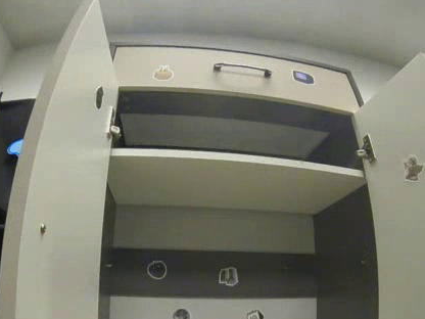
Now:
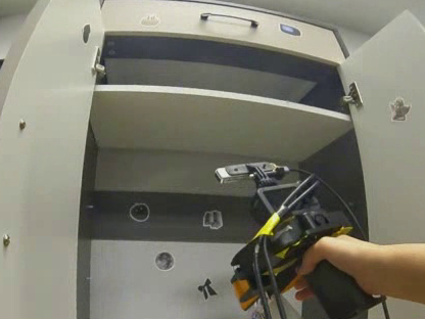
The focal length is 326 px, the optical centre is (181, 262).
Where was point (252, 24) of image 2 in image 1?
[265, 73]
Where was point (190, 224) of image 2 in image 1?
[206, 281]
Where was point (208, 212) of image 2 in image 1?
[224, 269]
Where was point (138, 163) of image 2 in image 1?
[155, 219]
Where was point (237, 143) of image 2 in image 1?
[251, 200]
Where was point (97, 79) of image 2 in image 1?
[113, 142]
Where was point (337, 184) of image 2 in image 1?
[349, 240]
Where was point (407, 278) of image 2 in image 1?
moved
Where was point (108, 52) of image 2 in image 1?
[123, 109]
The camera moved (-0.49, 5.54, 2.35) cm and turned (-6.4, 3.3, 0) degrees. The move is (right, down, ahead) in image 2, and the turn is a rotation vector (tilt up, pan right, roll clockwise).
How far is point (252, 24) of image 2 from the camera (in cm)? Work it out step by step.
Match in image 1: (265, 73)
Lens distortion: too large to triangulate
Depth ≈ 47.0 cm
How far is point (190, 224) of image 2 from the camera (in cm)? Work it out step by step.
Match in image 1: (206, 281)
Lens distortion: too large to triangulate
Depth ≈ 66.8 cm
